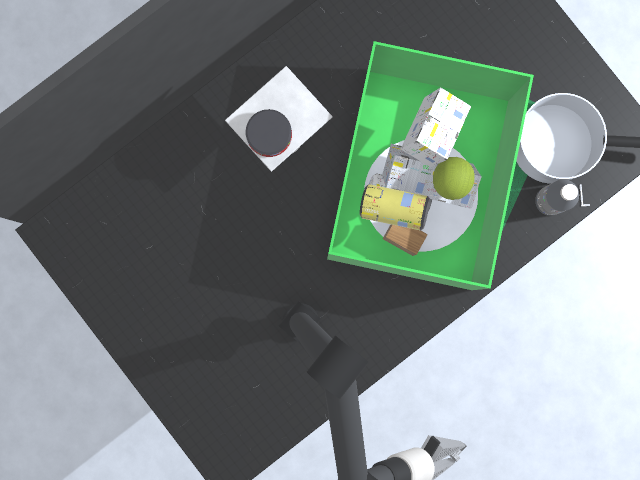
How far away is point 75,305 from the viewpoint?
2038 millimetres

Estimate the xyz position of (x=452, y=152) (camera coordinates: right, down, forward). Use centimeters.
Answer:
(26.8, -17.7, 204.1)

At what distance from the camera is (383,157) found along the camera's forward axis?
204.0 centimetres

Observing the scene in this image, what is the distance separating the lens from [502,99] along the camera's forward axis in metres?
2.062

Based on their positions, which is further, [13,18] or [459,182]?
[13,18]

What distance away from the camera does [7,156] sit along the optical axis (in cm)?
176.8

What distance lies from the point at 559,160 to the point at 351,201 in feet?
1.420

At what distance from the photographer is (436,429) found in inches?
105.53

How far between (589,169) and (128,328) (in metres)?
0.968

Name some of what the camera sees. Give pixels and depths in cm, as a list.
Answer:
- can (394, 207): 186.3 cm
- block (405, 238): 197.3 cm

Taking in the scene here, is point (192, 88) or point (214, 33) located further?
point (192, 88)

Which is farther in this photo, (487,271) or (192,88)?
(192,88)

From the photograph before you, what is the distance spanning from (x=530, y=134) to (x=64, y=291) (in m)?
1.000

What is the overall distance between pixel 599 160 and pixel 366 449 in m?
1.092

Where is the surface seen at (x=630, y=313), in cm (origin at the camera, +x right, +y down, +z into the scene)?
(83.3, 19.7, 270.2)

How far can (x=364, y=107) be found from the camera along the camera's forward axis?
206.2cm

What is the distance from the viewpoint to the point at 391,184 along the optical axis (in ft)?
6.250

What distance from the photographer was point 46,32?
2.747 metres
